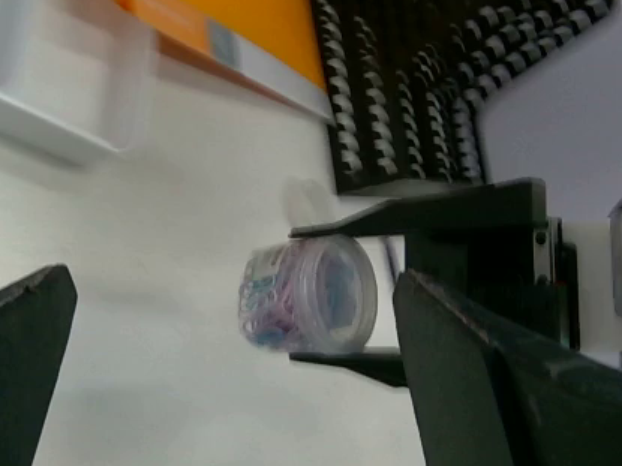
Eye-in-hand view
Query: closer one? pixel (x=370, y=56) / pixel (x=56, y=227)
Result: pixel (x=56, y=227)
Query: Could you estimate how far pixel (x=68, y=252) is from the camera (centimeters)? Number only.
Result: 37.9
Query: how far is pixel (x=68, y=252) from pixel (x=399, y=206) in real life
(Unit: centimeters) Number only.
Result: 22.3
